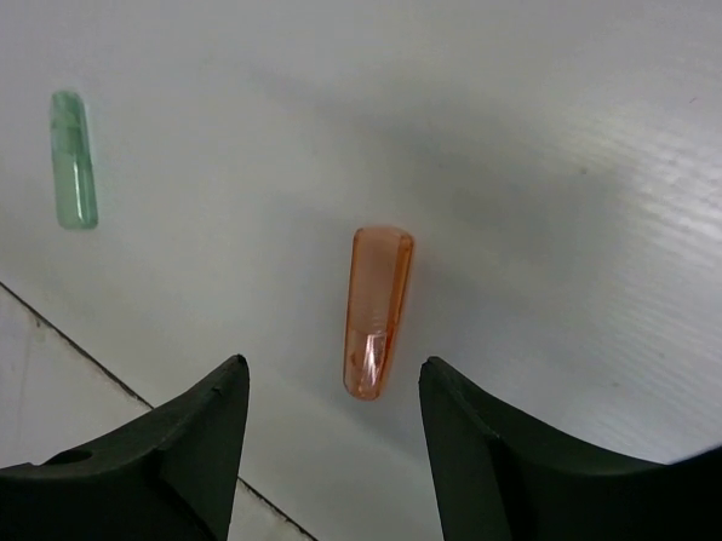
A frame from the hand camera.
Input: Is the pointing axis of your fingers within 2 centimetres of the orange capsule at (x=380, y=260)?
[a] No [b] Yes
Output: [a]
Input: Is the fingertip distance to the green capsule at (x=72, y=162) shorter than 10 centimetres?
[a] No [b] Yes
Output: [a]
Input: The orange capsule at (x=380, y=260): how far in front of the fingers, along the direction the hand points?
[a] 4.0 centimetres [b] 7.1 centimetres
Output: [b]
